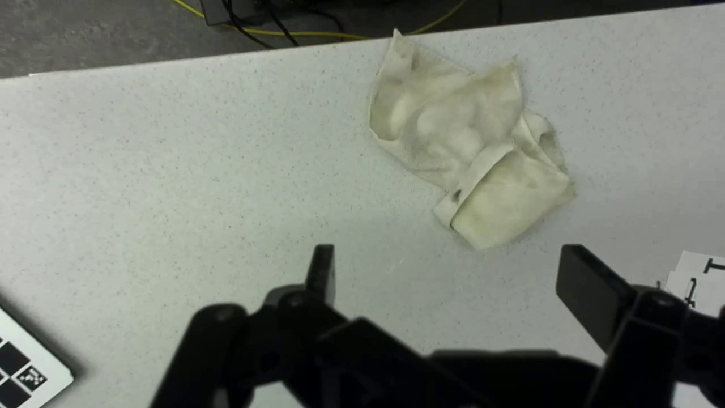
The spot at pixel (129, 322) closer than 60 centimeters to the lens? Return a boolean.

True

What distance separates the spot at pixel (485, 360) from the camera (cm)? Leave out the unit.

9.4

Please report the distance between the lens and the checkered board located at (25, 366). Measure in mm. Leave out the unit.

450

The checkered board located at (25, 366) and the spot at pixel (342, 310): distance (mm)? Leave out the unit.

347

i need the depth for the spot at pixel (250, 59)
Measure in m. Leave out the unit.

0.412

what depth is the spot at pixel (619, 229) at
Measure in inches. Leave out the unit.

19.3

